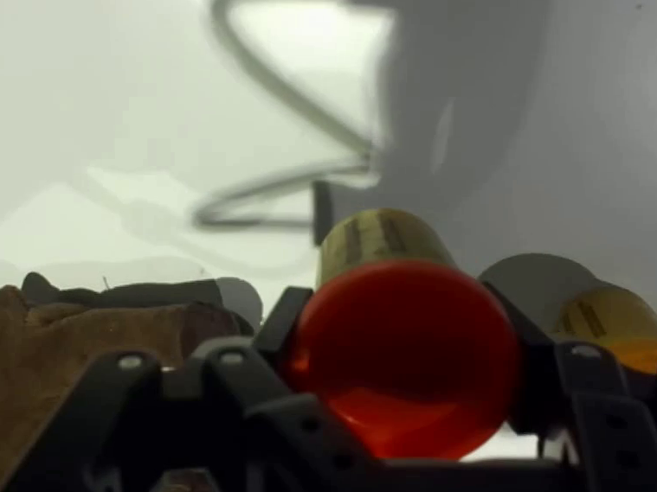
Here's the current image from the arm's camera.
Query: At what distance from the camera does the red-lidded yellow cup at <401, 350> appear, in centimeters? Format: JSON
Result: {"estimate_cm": 14.4}
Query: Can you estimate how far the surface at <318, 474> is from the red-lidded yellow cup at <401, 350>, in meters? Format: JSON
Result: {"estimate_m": 0.061}
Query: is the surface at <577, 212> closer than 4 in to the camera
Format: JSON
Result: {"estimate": false}
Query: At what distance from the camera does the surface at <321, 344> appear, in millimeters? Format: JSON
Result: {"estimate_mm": 142}
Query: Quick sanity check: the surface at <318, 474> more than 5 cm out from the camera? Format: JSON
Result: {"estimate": true}
